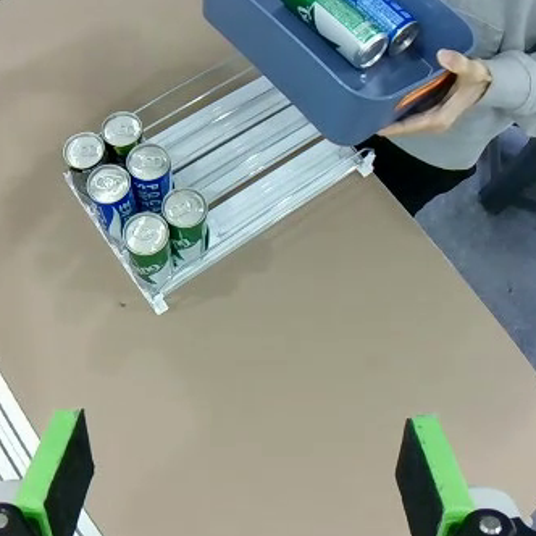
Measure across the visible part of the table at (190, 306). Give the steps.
True span ≈ 58.2 cm
Endpoints: (30, 422), (369, 179)
Span in pixels = √((369 - 30)² + (422 - 179)²) = 417 px
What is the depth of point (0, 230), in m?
0.79
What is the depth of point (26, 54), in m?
0.90
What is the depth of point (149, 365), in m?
0.73
